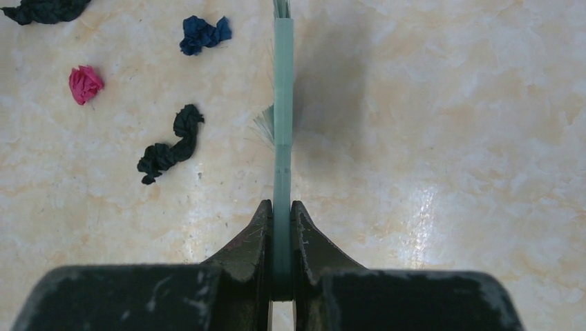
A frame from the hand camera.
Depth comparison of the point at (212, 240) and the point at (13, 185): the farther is the point at (13, 185).
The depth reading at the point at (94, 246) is 0.34 m.
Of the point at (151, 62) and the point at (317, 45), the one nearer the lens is the point at (317, 45).
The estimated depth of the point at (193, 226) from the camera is 0.30 m.
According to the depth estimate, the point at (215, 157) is 0.30 m from the camera.
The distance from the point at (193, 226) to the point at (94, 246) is 0.13 m.
